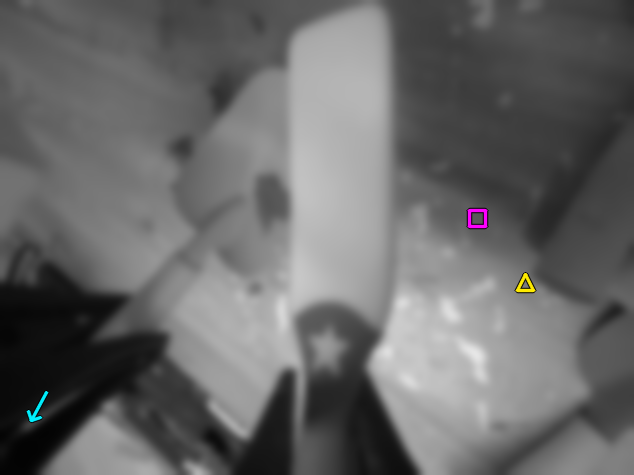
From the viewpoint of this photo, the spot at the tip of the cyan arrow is 3.7 in away.
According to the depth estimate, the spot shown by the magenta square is 6.1 in from the camera.
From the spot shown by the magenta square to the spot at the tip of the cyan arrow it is 8.3 in.
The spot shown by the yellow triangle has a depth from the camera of 5.9 in.
